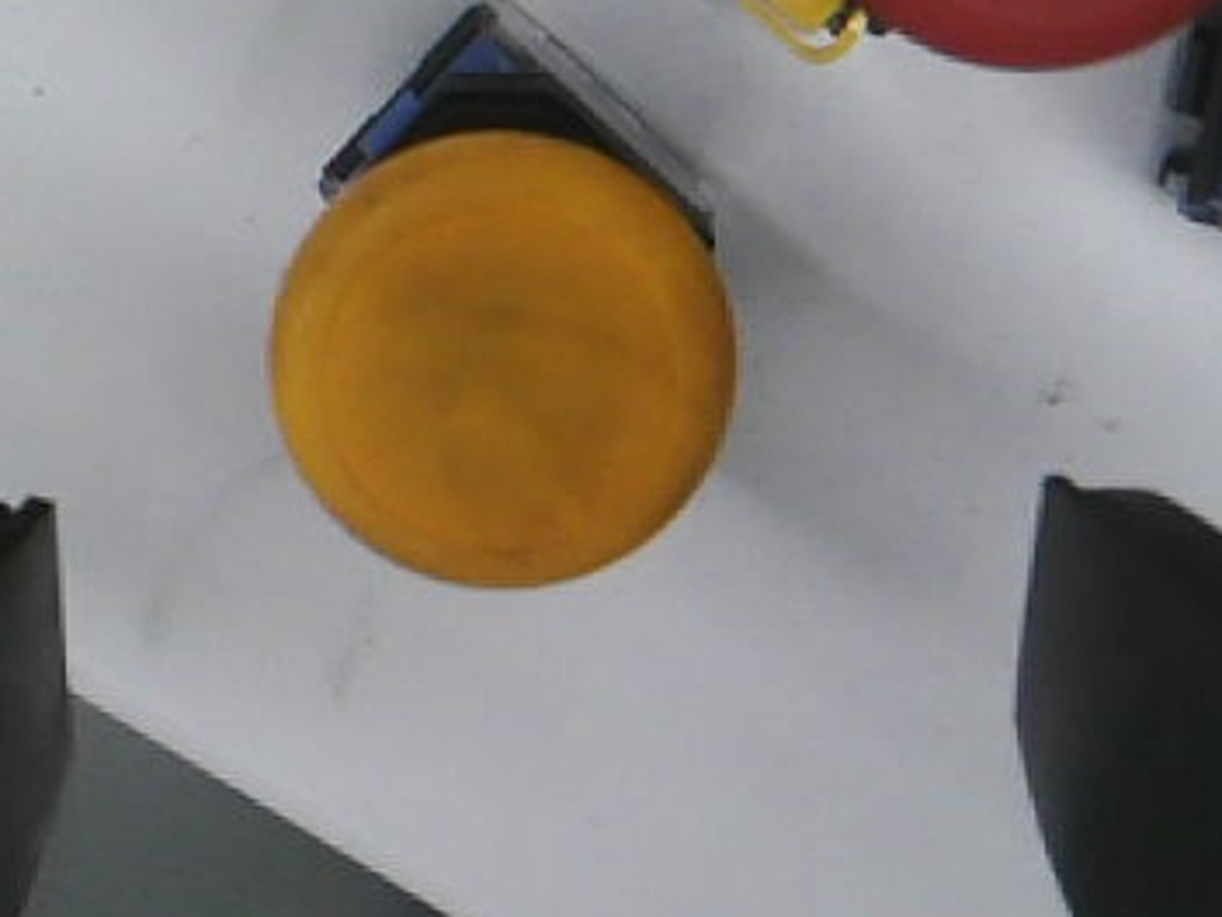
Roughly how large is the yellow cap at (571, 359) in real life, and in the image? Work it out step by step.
Actual size ≈ 3.8 cm
Edges: (272, 359), (734, 359)
Apparent size = 734 - 272 = 462 px
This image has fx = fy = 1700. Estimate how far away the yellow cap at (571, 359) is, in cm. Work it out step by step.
Depth = focal length × actual size / apparent size = 1700 × 3.8 / 462 = 14.0 cm
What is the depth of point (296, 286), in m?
0.14
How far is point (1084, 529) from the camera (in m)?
0.11
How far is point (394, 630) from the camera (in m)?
0.22
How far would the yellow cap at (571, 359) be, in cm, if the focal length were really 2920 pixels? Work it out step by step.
Depth = focal length × actual size / apparent size = 2920 × 3.8 / 462 = 24.0 cm
